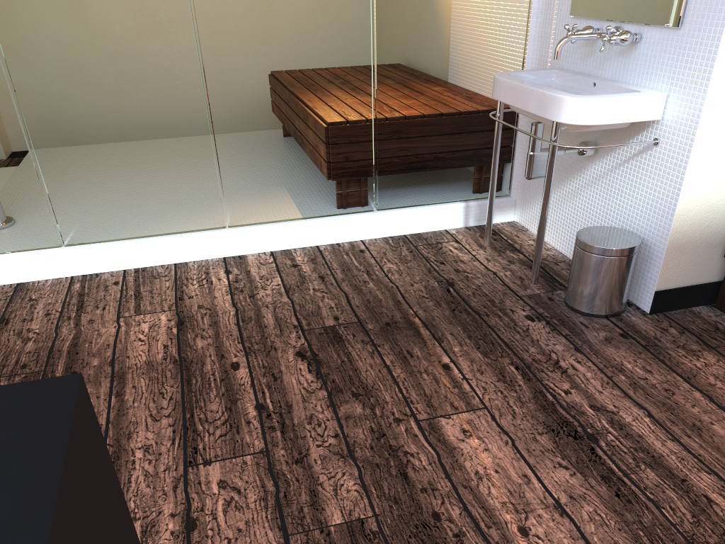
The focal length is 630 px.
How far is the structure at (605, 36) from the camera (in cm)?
215.4
